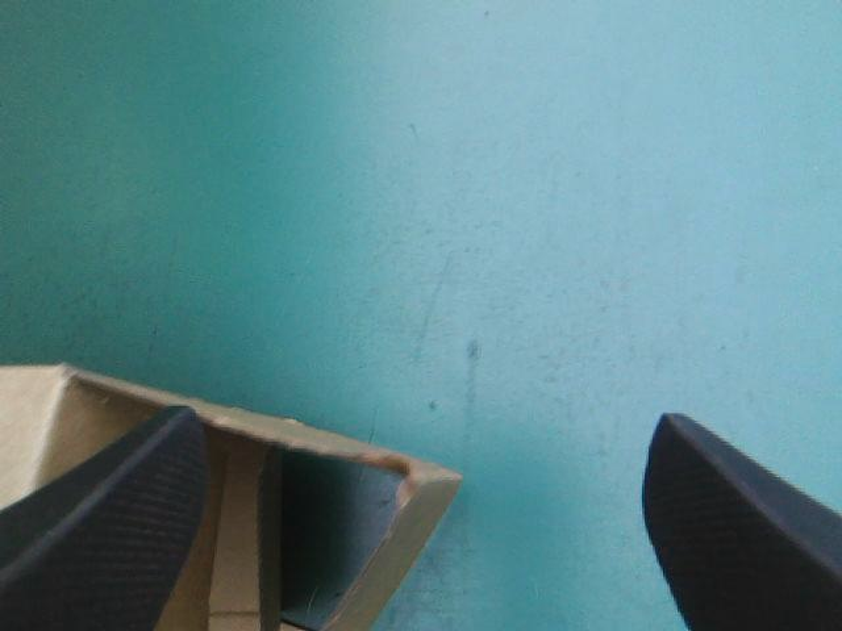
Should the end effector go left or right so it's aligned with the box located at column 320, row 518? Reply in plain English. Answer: To reach the box located at column 320, row 518, the hand has to go left.
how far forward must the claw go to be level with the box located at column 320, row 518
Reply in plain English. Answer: Looking down the gripper's axis, the fingertips are behind the box located at column 320, row 518 by 7.2 inches.
